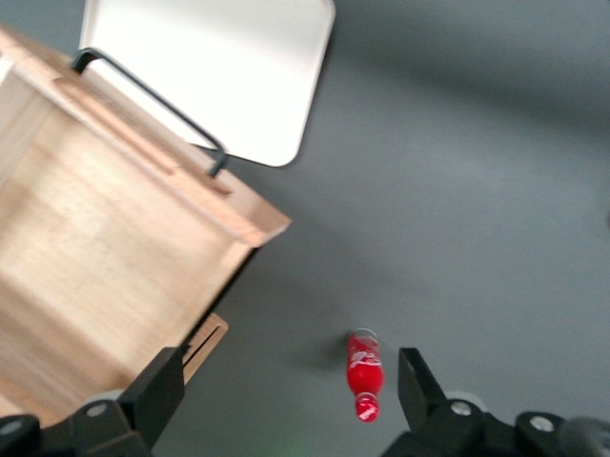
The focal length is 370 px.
<question>Say the depth of pixel (41, 293). Report lengths in cm. Answer in a sentence.</question>
<answer>The depth is 43.0 centimeters.</answer>
<question>From the camera, how far is the red bottle at pixel (363, 374) in cm? Tell me briefly.</question>
<answer>49.8 centimeters or so.</answer>
<question>Quick one: how much further out is pixel (254, 274) than pixel (353, 371) in cm? Answer in a sentence.</question>
<answer>Pixel (254, 274) is farther by 11.5 centimeters.</answer>
